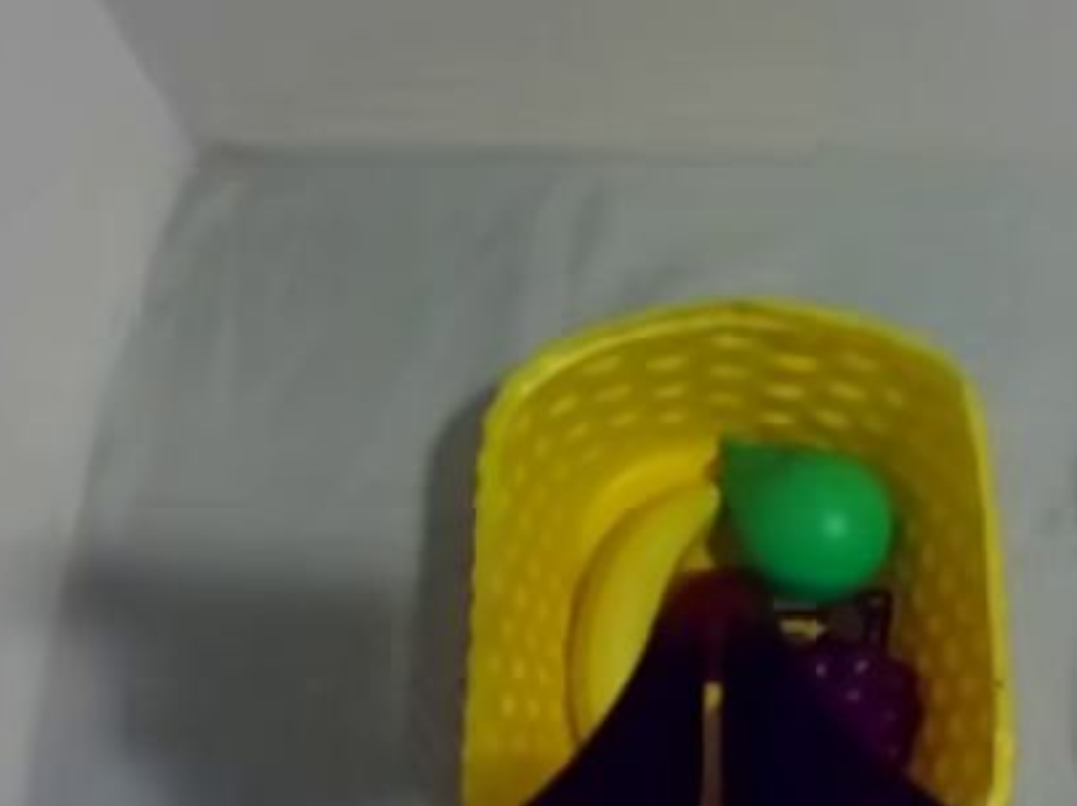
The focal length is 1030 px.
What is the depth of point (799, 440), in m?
0.438
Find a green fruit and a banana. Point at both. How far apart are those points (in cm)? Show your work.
Green fruit: at (809, 509), depth ≈ 40.2 cm
Banana: at (655, 536), depth ≈ 43.8 cm
Offset across the image ≈ 6.4 cm
Depth offset = 43.8 - 40.2 = 3.6 cm
Distance = sqrt(offset across the image^2 + depth offset^2) = sqrt(6.4^2 + 3.6^2) = 7.3 cm
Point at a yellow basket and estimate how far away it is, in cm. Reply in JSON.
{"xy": [772, 371], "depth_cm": 41.2}
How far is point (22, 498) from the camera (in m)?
0.421
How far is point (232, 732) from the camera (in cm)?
42.0
